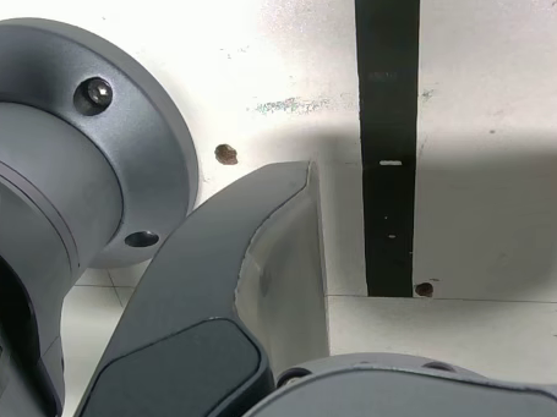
Prompt: Say the depth of the point at (x=294, y=104). [m]
Response: around 0.170 meters

Prompt: Where along the depth axis is the thin black strip near (x=387, y=98), counting from the camera in m?
Response: around 0.162 meters

Prompt: Who's farther from the camera here, the point at (x=143, y=319) or the point at (x=546, y=122)?
Response: the point at (x=546, y=122)

